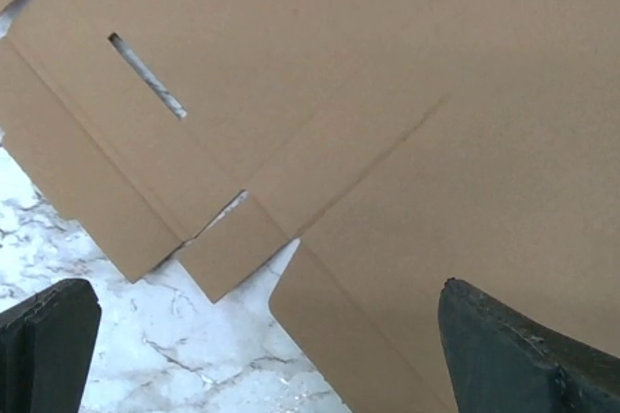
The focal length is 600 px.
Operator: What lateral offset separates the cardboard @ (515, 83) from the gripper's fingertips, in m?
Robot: Right: 0.090m
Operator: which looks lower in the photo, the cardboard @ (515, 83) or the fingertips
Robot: The fingertips
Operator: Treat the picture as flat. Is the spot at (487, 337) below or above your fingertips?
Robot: Below
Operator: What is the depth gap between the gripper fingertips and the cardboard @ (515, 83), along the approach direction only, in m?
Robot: 0.098m
